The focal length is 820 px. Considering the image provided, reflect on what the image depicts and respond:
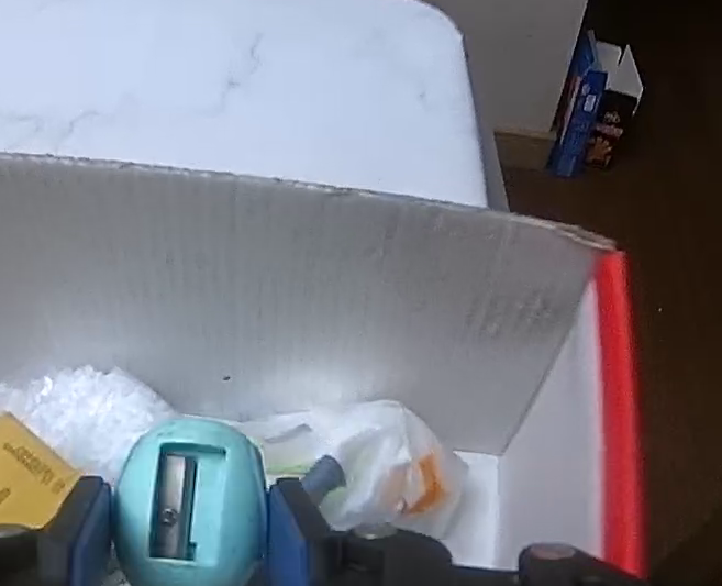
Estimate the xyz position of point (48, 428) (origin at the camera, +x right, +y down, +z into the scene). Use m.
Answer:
(-0.093, 0.041, 0.232)

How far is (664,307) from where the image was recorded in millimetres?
1328

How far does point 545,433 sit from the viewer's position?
22.6 centimetres

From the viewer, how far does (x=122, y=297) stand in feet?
0.745

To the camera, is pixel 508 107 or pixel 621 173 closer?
pixel 508 107

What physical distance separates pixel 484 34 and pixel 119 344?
1.161m

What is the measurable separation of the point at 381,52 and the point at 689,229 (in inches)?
47.47

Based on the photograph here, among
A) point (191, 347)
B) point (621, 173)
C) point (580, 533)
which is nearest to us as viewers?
point (580, 533)

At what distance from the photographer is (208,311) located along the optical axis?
0.750ft

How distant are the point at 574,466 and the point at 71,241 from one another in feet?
0.467

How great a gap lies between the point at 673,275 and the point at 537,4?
51.5cm

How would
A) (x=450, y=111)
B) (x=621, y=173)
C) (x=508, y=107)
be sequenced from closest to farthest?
1. (x=450, y=111)
2. (x=508, y=107)
3. (x=621, y=173)

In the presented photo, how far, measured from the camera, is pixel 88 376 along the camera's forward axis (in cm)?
24.4

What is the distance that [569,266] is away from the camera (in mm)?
199

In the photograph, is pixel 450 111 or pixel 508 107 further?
pixel 508 107

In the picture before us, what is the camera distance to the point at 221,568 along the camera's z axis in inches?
5.05

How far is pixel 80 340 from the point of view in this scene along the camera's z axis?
24.4cm

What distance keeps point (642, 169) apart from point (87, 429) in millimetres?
1476

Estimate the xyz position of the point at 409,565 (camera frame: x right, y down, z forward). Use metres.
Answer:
(0.007, 0.032, 0.093)

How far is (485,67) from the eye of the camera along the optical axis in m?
1.338

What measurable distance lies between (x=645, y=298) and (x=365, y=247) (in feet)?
4.040

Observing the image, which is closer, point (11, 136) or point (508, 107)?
point (11, 136)

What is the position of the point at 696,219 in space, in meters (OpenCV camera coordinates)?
(0.645, -0.138, 1.467)
